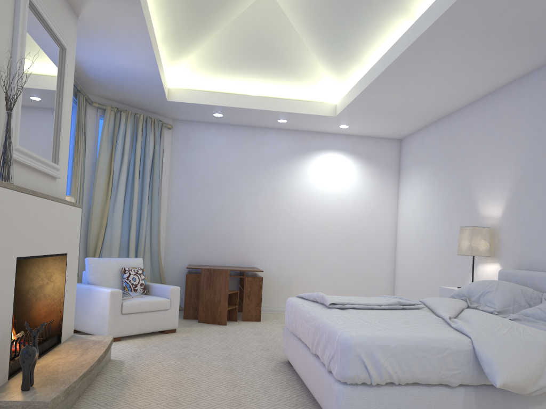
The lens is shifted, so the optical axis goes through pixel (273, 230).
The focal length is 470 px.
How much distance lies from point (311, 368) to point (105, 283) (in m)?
2.51

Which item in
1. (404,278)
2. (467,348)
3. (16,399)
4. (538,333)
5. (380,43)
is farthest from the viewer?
(404,278)

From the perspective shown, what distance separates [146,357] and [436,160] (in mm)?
3957

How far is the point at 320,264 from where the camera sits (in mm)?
6472

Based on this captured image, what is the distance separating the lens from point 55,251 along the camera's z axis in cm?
294

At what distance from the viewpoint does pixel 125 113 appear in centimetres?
557

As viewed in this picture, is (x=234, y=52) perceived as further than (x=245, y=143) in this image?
No

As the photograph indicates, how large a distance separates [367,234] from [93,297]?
3.81 metres

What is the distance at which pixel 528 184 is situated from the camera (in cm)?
396

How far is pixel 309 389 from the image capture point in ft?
9.03

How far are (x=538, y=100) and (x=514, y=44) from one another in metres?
0.63

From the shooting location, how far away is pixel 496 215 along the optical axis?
4376 millimetres

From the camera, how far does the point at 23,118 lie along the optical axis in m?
2.55

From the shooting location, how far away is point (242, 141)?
6.37 metres

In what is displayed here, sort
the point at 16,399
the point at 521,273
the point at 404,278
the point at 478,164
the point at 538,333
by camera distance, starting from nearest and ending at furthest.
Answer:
the point at 16,399
the point at 538,333
the point at 521,273
the point at 478,164
the point at 404,278

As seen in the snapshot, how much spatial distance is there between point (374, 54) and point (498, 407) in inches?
132

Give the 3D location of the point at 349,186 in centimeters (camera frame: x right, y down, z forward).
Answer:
(106, -61, 656)

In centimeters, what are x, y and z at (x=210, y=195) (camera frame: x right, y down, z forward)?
(-83, -45, 628)

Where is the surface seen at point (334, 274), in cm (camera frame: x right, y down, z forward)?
(84, 62, 650)

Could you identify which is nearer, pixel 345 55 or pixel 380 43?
pixel 380 43

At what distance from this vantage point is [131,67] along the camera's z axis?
14.5 feet

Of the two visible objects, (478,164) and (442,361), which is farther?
(478,164)

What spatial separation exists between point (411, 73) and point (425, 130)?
1888mm
